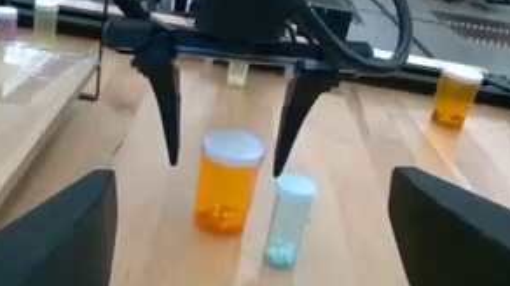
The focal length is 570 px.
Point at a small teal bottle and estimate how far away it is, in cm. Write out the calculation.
Pixel: (296, 189)
Endpoints: (282, 267), (299, 174)
Size in the image = √((299 - 282)² + (267 - 174)²) = 95 px
Real size ≈ 6.7 cm
Distance from the camera = focal length · real size / size in the image = 570 · 6.7 / 95 = 40.2 cm
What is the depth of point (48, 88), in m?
0.49
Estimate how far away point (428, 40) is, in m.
4.27
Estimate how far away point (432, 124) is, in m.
0.67
